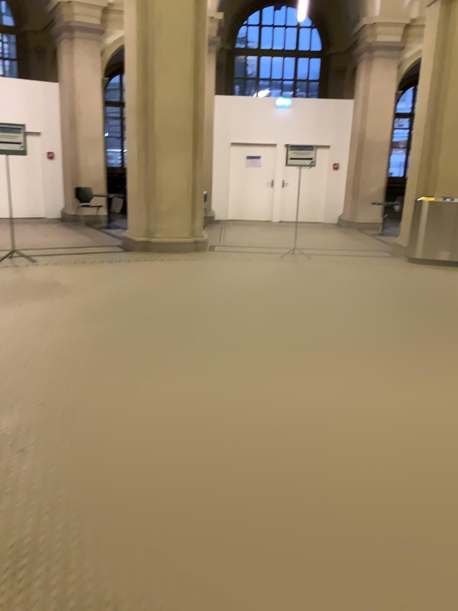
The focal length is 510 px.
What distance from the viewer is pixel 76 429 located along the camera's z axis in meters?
2.68

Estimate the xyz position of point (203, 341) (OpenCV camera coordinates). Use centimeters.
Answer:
(-20, 34, 407)

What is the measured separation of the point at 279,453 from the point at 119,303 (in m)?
2.87

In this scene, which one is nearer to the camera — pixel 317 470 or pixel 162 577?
pixel 162 577

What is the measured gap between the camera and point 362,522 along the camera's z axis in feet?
6.72

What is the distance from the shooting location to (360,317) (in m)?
4.86

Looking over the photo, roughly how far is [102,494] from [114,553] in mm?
367

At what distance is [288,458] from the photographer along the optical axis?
2498 mm

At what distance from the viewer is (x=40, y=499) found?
2.12m

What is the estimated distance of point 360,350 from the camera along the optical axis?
4000mm

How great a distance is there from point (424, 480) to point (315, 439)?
566 mm

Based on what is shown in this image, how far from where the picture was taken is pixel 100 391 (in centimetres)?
313

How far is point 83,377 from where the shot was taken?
3.32 metres

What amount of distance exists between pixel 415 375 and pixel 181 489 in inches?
81.1

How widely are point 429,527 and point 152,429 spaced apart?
1405 millimetres

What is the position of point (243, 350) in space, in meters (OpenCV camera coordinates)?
(0.12, 0.40, 3.90)

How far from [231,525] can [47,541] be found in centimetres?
69

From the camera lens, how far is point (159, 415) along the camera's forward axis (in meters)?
2.88

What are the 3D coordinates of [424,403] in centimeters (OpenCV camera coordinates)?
(122, 65, 314)
